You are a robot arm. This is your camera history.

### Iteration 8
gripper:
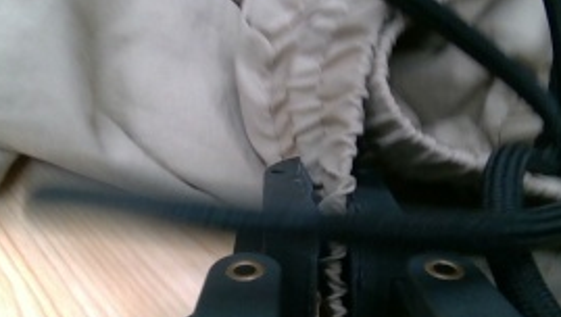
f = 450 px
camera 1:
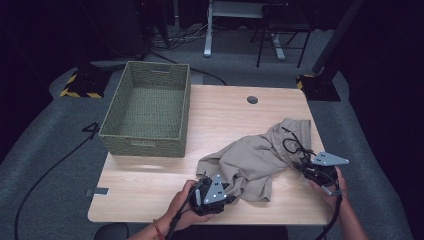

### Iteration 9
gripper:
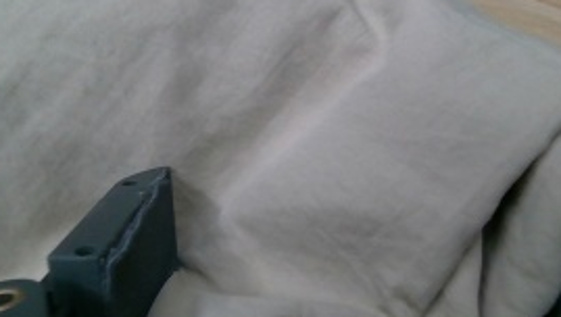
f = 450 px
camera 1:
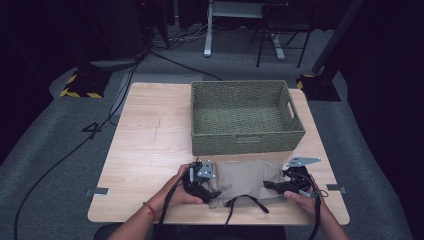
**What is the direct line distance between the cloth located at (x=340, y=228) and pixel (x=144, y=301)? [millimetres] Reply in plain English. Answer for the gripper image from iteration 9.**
The distance separating the cloth located at (x=340, y=228) and pixel (x=144, y=301) is roughly 38 mm.

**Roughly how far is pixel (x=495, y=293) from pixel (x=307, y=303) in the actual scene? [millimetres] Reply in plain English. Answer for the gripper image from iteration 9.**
From pixel (x=495, y=293) to pixel (x=307, y=303) it is 32 mm.

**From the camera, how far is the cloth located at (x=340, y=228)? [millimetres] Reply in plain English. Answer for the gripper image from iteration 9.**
The distance between the lens and the cloth located at (x=340, y=228) is 84 mm.

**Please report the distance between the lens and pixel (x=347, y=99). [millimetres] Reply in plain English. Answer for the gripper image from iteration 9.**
Looking through the camera, pixel (x=347, y=99) is about 94 mm away.

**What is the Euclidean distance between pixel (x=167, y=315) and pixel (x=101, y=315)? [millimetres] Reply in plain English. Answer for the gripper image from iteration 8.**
Measured point to point, pixel (x=167, y=315) and pixel (x=101, y=315) are 19 mm apart.

